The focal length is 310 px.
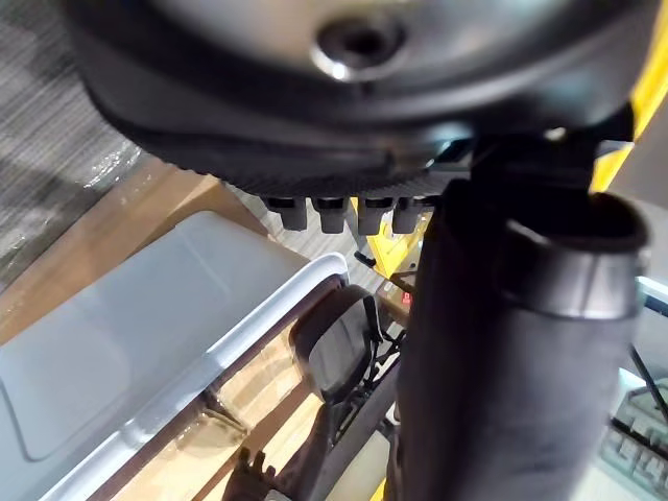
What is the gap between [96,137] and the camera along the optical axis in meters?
0.598

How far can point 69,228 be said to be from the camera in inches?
24.52

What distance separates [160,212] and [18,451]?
0.382 metres

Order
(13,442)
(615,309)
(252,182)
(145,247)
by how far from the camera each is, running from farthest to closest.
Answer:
(145,247), (13,442), (252,182), (615,309)

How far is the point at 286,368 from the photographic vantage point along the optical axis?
459 mm

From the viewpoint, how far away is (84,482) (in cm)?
30.6

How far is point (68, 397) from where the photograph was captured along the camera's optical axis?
38.3cm

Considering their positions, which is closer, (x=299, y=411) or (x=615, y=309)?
(x=615, y=309)

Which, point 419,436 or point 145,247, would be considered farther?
point 145,247

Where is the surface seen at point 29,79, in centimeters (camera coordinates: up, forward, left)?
(30.5, 48.9, 51.4)

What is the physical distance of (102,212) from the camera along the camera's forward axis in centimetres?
60.7

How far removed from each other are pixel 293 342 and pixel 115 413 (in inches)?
8.23

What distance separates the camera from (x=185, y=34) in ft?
0.132

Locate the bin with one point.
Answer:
(157, 343)

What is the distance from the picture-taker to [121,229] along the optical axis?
57.3cm

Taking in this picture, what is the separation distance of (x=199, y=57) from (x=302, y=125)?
1.6cm

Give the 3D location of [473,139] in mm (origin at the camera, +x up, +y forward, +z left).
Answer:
(22, 53, -21)

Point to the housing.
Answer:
[335, 350]
